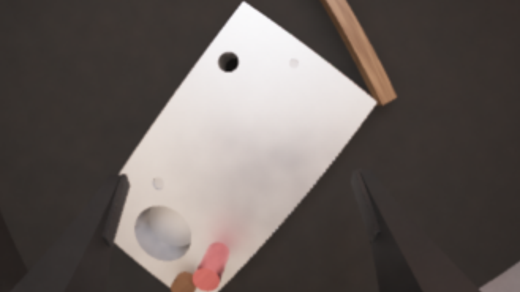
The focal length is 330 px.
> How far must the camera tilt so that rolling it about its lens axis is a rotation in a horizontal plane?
7°
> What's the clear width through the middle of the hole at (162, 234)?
42 millimetres
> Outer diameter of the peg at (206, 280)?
16 millimetres
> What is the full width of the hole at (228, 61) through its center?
14 millimetres
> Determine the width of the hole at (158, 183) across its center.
9 millimetres
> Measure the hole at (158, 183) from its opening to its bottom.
3 millimetres
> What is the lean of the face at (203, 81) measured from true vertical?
90°
